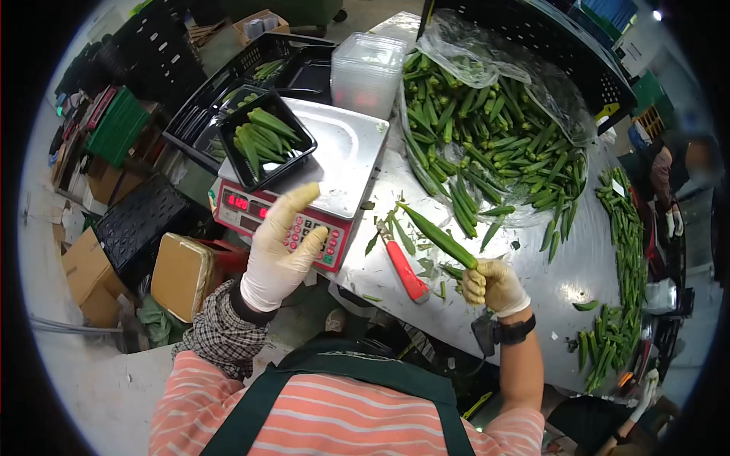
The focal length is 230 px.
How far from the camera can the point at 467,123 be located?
488mm

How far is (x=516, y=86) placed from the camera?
17.52 inches

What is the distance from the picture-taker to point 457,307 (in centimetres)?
46.0

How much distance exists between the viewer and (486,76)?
386mm

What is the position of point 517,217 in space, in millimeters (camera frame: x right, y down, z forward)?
(363, -30, 508)

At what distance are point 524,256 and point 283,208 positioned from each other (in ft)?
1.820

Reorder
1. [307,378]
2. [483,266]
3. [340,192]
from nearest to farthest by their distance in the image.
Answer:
[307,378] → [483,266] → [340,192]

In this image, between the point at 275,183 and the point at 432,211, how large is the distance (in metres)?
0.329

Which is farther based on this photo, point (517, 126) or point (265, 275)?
point (517, 126)

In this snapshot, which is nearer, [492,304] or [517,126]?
[492,304]

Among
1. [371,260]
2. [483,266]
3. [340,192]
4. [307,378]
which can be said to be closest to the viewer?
[307,378]

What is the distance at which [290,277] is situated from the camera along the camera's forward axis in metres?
0.215

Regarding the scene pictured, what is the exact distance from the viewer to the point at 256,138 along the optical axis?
1.255 ft

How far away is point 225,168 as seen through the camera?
0.381 m

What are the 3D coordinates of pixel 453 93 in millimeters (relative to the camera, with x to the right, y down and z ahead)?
(186, -320, 456)

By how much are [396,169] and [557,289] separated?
552mm

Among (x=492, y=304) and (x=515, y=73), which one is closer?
(x=492, y=304)

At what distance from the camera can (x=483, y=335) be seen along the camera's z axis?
0.313 meters

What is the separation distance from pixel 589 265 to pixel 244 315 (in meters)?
0.921

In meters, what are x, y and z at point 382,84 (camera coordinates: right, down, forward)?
(0.020, -0.313, 0.433)

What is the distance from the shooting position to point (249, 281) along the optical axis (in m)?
0.210

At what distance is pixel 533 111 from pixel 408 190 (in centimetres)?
45.1

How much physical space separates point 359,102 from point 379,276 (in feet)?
1.359
